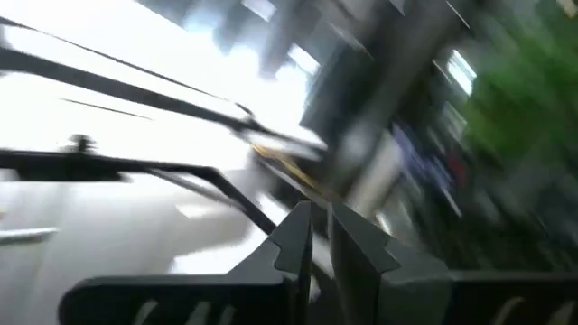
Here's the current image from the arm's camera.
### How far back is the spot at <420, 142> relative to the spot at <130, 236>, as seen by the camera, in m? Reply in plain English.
The additional distance from the camera to the spot at <420, 142>, beyond the spot at <130, 236>, is 0.68 m.

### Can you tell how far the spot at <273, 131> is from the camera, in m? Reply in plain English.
The estimated depth of the spot at <273, 131> from the camera is 1.98 m.

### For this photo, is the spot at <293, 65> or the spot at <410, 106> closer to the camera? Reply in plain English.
Of the two, the spot at <293, 65> and the spot at <410, 106>, the one nearest the camera is the spot at <293, 65>.

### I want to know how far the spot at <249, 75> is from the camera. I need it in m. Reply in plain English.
The scene depth at the spot at <249, 75> is 2.27 m.

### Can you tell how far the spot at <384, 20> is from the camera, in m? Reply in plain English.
Seen from the camera, the spot at <384, 20> lies at a depth of 2.80 m.

